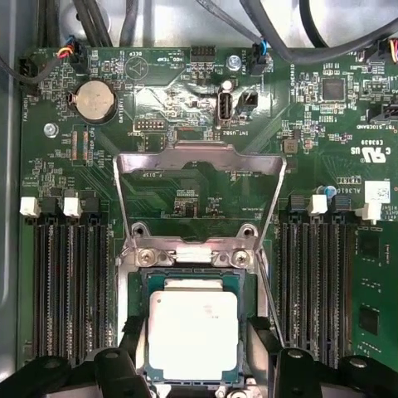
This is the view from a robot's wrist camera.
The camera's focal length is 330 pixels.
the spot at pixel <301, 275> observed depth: 16.7 centimeters
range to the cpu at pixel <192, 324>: 15.5 centimeters
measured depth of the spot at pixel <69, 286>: 16.2 centimeters
